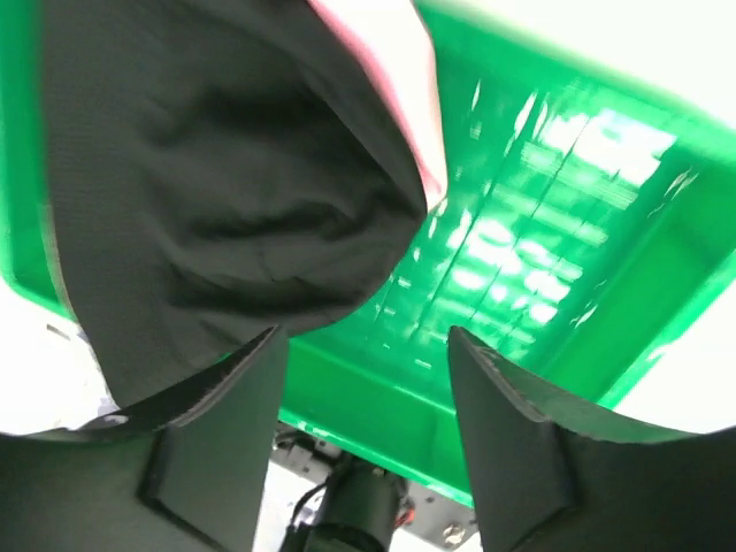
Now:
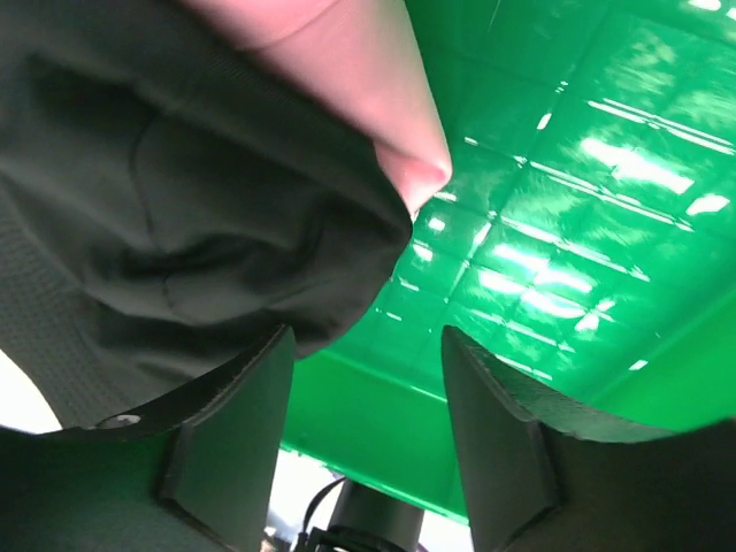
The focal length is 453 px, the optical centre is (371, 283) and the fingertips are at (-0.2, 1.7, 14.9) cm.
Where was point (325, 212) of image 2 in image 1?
[377, 195]
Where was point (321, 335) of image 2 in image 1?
[348, 302]
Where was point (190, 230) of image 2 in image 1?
[296, 199]
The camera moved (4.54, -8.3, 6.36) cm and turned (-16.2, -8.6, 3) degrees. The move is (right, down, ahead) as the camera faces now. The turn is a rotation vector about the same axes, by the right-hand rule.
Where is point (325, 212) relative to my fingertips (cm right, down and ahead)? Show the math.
Same point in image 1: (377, 195)
Lens distortion: small
With the camera's turn undone = (377, 195) rotated by (16.2, 8.6, -3) degrees = (442, 46)
Shift in y = 46 − 212 = -166 px
Pixels from centre = 46 − 283 = -237 px
Depth = (focal length × move down − pixels from centre × move ahead) ÷ shift = (453 × (-8.3) − (-237) × 6.36) ÷ (-166) = (-3759.9 − (-1507.32)) ÷ (-166) = -2252.58 ÷ (-166) = 13.6 cm
Right of the camera = (x − centre x) × depth ÷ focal length = (325 − 371) × 13.6 ÷ 453 = -1.4 cm
Down from the camera = (y − centre y) × depth ÷ focal length = (212 − 283) × 13.6 ÷ 453 = -2.1 cm
Offset = (right, down, depth) − fingertips = (-1.4, -2.1, 13.6) − (-0.2, 1.7, 14.9) = (-1.2, -3.8, -1.3) cm
Between the fingers? no
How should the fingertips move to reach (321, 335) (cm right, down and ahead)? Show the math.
Same point in image 1: (348, 302)
Lens distortion: small
With the camera's turn undone = (348, 302) rotated by (16.2, 8.6, -3) degrees = (415, 171)
Shift in y = 171 − 335 = -164 px
Pixels from centre = 171 − 283 = -112 px
Depth = (focal length × move down − pixels from centre × move ahead) ÷ shift = (453 × (-8.3) − (-112) × 6.36) ÷ (-164) = (-3759.9 − (-712.32)) ÷ (-164) = -3047.58 ÷ (-164) = 18.6 cm
Right of the camera = (x − centre x) × depth ÷ focal length = (321 − 371) × 18.6 ÷ 453 = -2.1 cm
Down from the camera = (y − centre y) × depth ÷ focal length = (335 − 283) × 18.6 ÷ 453 = 2.1 cm
Offset = (right, down, depth) − fingertips = (-2.1, 2.1, 18.6) − (-0.2, 1.7, 14.9) = (-1.9, 0.4, 3.7) cm
Between the fingers? no
